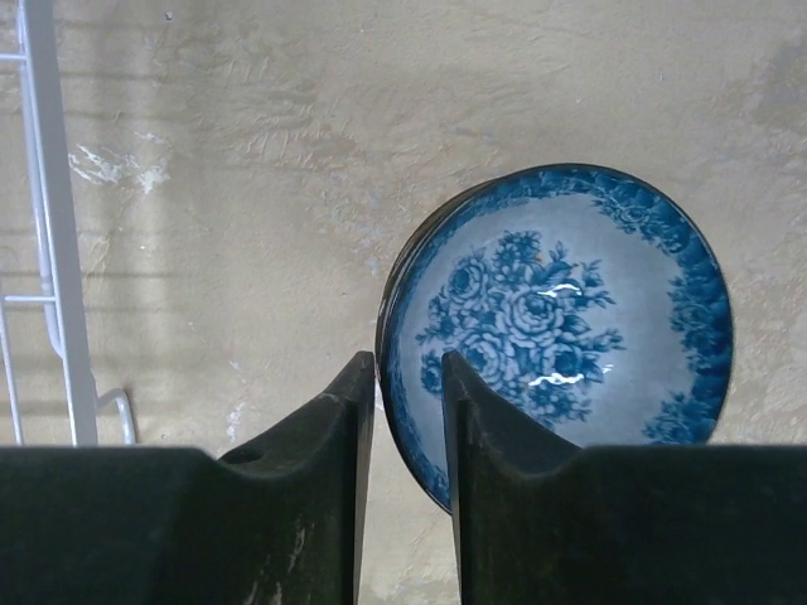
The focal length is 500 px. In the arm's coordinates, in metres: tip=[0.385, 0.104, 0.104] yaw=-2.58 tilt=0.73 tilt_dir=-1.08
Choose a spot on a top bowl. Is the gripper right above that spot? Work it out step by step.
Top bowl: at (568, 277)
Where the gripper would land: (405, 347)
Offset right in the image ≈ 0.060 m
Offset up in the image ≈ 0.021 m
Image right, in the arm's axes = (cos(yaw), sin(yaw)) = (cos(-2.58), sin(-2.58)) = (-0.846, -0.533)
Image up, in the arm's axes = (-sin(yaw), cos(yaw)) = (0.533, -0.846)
Move = offset right × image right + offset up × image up = 0.060 × (-0.846, -0.533) + 0.021 × (0.533, -0.846) = (-0.040, -0.050) m
Target = tip + move = (0.385, 0.104) + (-0.040, -0.050) = (0.345, 0.054) m
Distance to move = √((-0.040)² + (-0.050)²) = 0.064 m
Lined up (within 0.02 m)? 0.064 ≥ 0.02, so no
